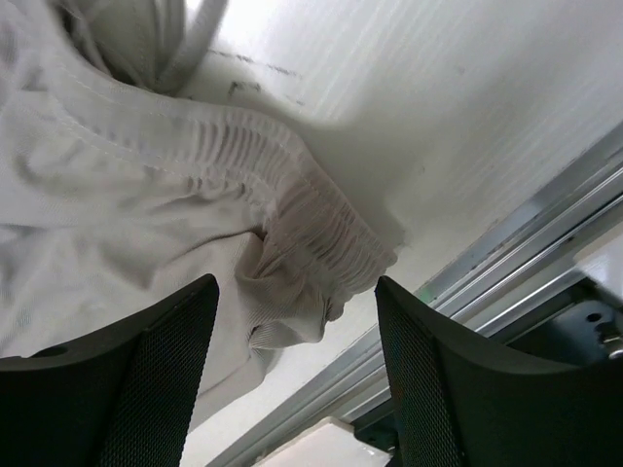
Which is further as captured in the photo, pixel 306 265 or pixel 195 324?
pixel 306 265

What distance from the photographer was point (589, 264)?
0.172 metres

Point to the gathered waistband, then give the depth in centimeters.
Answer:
(311, 233), 15.9 centimeters

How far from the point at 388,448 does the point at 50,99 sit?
1.046 ft

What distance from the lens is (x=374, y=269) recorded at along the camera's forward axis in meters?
0.173

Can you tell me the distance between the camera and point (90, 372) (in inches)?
2.56

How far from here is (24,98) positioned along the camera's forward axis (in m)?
0.143

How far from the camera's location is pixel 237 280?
0.521 feet

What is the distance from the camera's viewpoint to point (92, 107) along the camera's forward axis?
0.126m

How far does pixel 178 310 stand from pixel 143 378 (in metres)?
0.024

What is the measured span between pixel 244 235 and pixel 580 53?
146 millimetres

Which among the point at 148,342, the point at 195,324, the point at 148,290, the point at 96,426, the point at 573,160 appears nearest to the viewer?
the point at 96,426

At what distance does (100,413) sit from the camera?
68 mm

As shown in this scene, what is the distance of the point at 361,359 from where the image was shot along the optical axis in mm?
249

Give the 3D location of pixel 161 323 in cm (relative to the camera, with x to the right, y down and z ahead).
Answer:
(-3.8, 2.1, 9.5)

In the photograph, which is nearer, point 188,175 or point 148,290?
point 188,175

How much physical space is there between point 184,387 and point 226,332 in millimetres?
118

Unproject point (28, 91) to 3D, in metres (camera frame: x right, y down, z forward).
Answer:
(-0.107, -0.056, 0.142)
